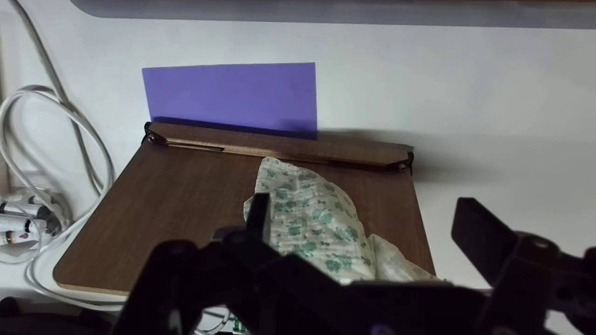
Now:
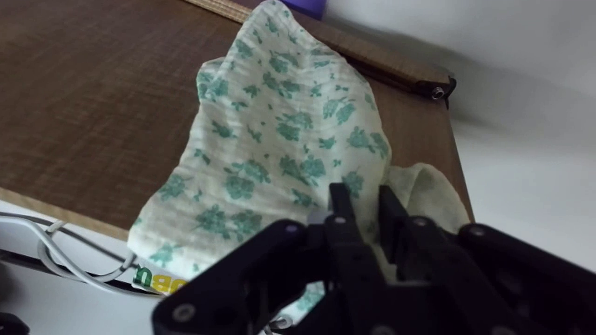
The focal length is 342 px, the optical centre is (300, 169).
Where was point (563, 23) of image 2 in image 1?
[474, 99]
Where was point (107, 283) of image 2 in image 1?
[215, 334]
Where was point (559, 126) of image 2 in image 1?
[498, 160]
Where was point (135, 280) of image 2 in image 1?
[234, 328]
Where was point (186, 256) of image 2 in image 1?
hidden
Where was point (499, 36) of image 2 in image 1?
[435, 117]
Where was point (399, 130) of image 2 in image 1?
[379, 204]
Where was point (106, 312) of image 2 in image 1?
out of view
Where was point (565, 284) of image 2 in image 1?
on the gripper
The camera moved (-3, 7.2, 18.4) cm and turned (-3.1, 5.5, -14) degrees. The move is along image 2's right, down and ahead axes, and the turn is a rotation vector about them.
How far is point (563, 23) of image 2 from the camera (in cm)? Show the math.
Same point in image 1: (474, 99)
Lens distortion: small
Without the rotation = (474, 99) rotated by (3.1, -5.5, 14) degrees = (449, 122)
Disparity in x = 449 − 563 = -114 px
Pixels from centre = 449 − 300 = 149 px
Depth = (focal length × move right − pixels from centre × move ahead) / disparity = (342 × (-3) − 149 × 18.4) / (-114) = (-1026 − 2741.6) / (-114) = -3767.6 / (-114) = 33.0 cm
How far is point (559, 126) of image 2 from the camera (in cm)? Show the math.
Same point in image 1: (498, 160)
Lens distortion: small
Without the rotation = (498, 160) rotated by (3.1, -5.5, 14) degrees = (455, 185)
Disparity in x = 455 − 559 = -104 px
Pixels from centre = 455 − 300 = 155 px
Depth = (focal length × move right − pixels from centre × move ahead) / disparity = (342 × (-3) − 155 × 18.4) / (-104) = (-1026 − 2852) / (-104) = -3878 / (-104) = 37.3 cm
